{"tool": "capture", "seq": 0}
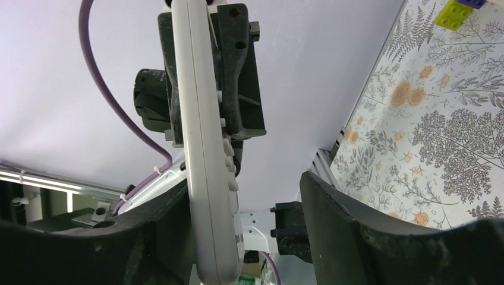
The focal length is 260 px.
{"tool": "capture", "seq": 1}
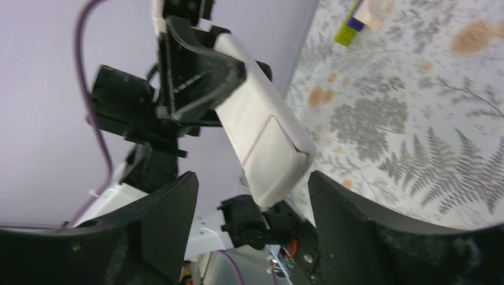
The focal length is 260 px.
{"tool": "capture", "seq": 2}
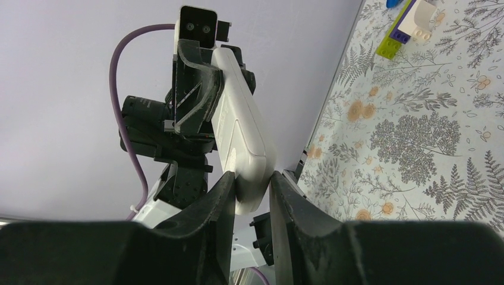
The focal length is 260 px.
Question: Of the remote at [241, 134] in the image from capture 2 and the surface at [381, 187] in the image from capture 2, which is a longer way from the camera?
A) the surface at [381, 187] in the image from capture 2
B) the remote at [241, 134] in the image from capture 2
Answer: A

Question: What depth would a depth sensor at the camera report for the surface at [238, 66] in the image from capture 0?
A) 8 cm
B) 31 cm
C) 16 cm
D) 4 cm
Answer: C

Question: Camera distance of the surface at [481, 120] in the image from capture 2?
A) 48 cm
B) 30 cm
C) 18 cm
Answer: B

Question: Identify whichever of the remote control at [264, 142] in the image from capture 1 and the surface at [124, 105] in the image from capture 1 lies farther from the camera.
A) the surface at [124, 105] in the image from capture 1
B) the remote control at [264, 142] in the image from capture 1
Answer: A

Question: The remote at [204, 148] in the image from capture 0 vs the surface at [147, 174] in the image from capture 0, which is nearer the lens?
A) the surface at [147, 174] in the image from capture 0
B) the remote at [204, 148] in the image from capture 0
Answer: B

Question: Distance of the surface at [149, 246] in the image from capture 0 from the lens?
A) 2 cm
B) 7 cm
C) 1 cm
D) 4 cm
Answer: B

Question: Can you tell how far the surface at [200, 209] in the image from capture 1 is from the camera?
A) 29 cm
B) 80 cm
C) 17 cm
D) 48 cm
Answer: B

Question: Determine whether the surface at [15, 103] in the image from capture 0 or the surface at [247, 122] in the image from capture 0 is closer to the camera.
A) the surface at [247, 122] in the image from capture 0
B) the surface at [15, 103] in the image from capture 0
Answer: A

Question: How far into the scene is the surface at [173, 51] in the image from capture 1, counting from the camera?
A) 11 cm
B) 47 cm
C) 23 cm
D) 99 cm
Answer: C

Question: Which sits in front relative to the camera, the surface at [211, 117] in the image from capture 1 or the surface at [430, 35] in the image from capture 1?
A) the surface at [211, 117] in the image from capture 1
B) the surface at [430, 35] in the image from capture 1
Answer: A

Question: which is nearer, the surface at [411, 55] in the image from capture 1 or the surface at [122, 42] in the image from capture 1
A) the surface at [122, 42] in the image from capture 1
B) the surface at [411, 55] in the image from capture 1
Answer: B

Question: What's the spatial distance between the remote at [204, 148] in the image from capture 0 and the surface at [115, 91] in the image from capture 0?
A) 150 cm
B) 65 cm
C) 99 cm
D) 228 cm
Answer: B

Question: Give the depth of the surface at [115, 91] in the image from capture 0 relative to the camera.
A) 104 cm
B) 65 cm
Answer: B

